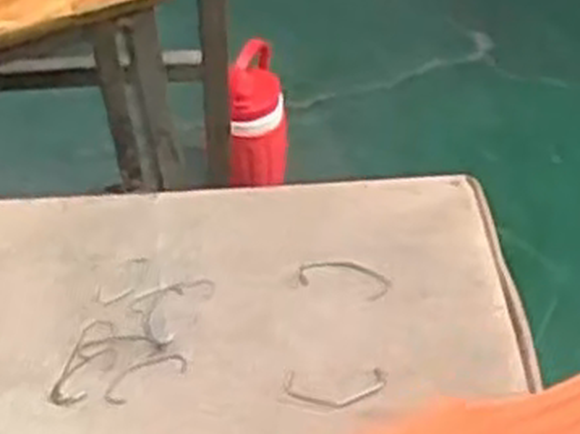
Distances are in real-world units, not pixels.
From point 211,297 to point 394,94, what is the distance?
142.6cm

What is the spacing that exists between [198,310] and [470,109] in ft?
4.690

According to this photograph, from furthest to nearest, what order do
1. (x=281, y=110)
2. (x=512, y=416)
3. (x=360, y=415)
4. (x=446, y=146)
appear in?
(x=446, y=146) > (x=281, y=110) > (x=360, y=415) > (x=512, y=416)

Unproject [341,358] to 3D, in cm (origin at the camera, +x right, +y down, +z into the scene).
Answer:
(2.2, 6.0, 43.1)

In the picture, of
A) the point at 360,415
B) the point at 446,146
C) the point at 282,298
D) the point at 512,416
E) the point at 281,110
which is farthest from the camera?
the point at 446,146

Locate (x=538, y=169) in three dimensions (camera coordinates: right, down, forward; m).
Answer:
(0.422, -0.080, 1.788)

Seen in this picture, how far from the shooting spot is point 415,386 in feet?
1.373

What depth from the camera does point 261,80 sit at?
1.532 metres

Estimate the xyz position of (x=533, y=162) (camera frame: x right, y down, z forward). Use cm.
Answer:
(41.4, -9.1, 179.0)

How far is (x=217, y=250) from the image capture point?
1.558ft

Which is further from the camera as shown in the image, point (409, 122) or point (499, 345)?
point (409, 122)

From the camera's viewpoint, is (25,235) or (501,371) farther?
(25,235)

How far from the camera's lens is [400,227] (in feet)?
1.614

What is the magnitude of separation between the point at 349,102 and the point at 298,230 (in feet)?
4.505

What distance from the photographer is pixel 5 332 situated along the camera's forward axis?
438 mm

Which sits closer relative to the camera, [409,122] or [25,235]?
[25,235]

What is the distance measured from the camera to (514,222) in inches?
69.45

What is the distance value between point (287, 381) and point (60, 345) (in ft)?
0.333

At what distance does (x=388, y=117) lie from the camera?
1.811 metres

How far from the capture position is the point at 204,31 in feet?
3.786

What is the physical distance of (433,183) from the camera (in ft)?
1.666

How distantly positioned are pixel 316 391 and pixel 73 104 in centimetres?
126.9

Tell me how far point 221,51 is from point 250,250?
0.743 m
